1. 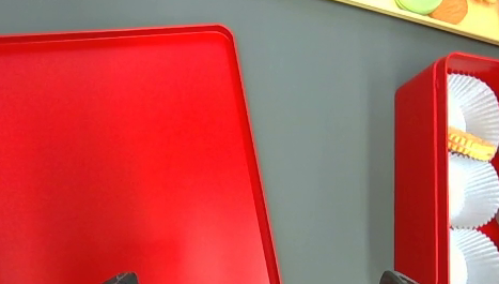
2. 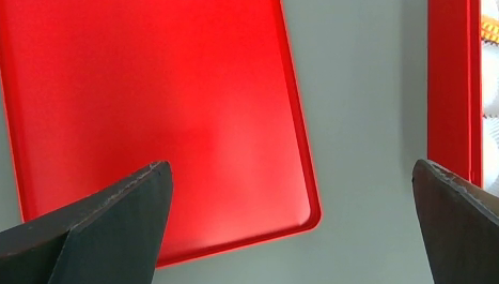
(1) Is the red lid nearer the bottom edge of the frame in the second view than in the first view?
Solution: No
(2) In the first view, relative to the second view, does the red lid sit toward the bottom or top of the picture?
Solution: Bottom
